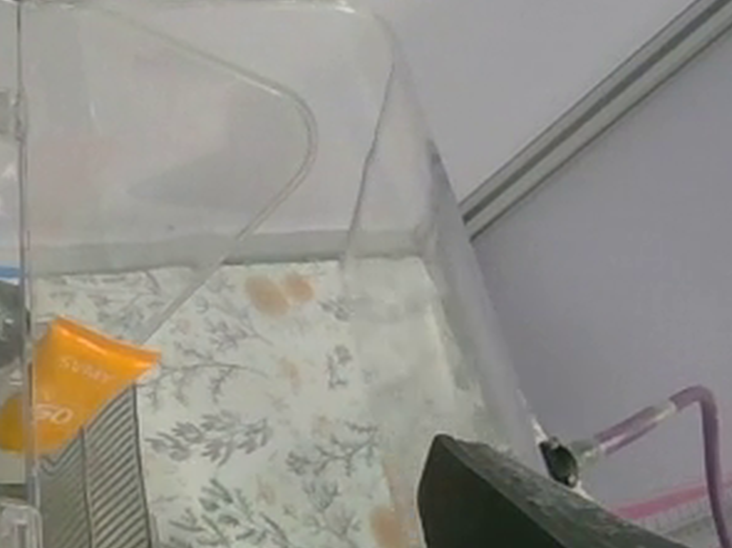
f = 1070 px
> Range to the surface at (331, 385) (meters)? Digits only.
0.828
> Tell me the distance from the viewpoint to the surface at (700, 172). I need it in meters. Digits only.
0.961
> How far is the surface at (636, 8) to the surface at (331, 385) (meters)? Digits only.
0.373
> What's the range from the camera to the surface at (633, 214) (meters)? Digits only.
0.998
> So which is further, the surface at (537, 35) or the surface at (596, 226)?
surface at (596, 226)
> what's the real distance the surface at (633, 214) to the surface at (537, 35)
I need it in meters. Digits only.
0.224
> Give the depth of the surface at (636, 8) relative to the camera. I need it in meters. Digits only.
0.887
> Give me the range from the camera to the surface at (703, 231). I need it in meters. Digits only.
0.962
